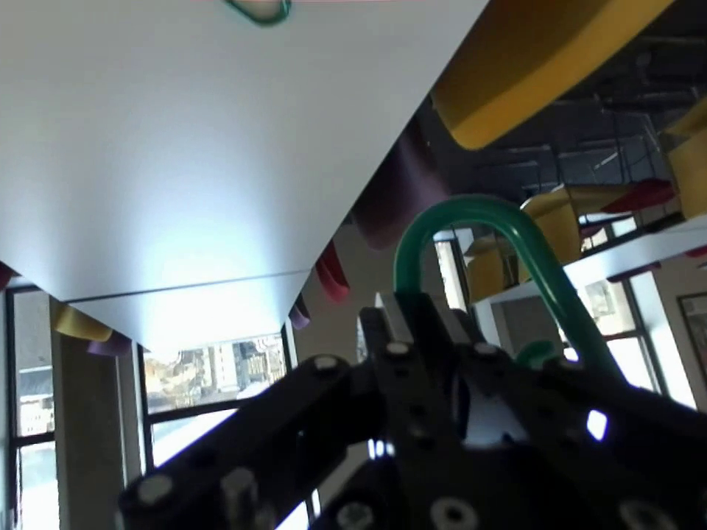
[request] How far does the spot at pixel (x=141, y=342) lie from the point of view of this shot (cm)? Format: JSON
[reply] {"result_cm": 240}
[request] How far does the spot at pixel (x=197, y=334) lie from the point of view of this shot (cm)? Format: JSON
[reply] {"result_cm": 252}
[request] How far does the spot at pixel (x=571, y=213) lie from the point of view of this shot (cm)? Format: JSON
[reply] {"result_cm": 237}
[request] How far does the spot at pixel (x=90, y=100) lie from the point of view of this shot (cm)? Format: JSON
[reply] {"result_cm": 57}
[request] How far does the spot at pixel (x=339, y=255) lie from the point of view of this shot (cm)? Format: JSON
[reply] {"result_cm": 364}
